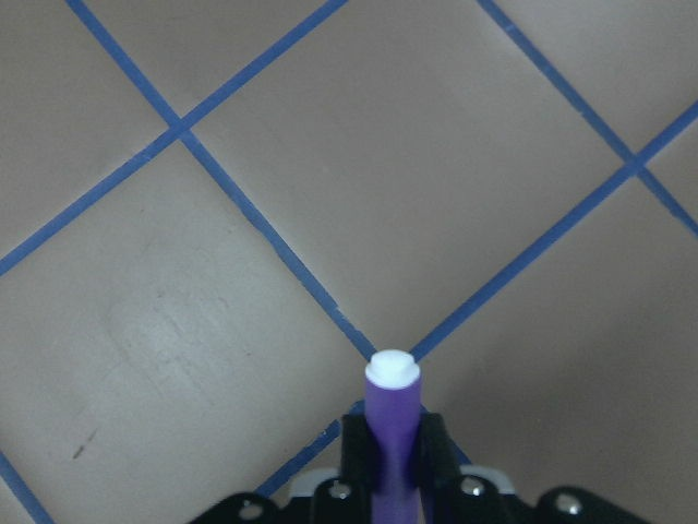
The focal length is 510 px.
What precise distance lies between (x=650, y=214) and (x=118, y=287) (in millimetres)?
393

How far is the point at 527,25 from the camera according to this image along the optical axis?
39.1 centimetres

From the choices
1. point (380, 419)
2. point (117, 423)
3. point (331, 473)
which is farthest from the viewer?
point (117, 423)

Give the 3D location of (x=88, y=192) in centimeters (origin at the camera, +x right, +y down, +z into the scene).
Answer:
(-19.2, -5.2, 36.9)

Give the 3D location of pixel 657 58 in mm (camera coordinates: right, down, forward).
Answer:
(236, -159, 390)

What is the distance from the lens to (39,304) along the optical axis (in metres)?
0.359

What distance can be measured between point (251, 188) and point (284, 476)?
20.5cm

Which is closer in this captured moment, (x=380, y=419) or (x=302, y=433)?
(x=380, y=419)

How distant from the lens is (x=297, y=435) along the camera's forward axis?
0.351 meters

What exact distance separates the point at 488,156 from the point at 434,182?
45 mm

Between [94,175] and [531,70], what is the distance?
1.106ft

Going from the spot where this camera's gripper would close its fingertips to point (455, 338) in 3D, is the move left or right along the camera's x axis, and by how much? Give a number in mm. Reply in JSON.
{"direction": "right", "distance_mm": 61}

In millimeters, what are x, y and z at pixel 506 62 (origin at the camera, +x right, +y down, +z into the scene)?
(118, -154, 387)

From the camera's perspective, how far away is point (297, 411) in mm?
353

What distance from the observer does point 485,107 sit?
15.05 inches

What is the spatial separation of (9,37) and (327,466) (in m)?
0.397

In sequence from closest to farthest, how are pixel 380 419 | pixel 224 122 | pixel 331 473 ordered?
pixel 331 473
pixel 380 419
pixel 224 122

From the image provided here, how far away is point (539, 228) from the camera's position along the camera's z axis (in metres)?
0.372

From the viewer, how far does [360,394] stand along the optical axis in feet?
1.166

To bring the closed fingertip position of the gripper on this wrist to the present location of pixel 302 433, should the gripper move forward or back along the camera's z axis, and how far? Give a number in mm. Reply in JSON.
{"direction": "forward", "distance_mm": 191}

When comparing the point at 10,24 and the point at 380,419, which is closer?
the point at 380,419

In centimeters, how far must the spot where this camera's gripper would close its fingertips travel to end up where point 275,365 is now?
20.8

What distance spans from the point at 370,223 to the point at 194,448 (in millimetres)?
200

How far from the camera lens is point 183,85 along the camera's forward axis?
0.380m

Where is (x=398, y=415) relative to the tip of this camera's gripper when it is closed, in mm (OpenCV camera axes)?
(1, -13, -13)

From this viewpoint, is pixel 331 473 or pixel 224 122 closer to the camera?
pixel 331 473

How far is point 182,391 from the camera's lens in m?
0.354
